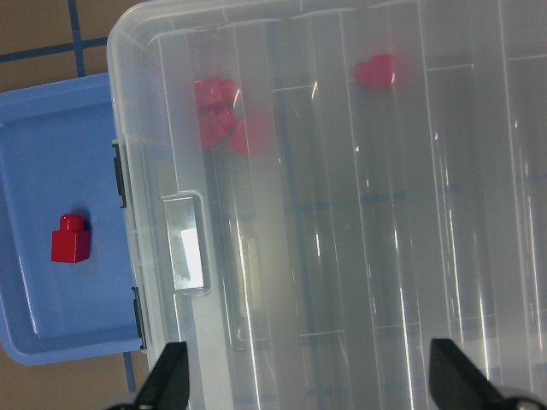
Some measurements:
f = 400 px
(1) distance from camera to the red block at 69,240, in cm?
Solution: 47.4 cm.
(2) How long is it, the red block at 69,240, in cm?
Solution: 6.0 cm.
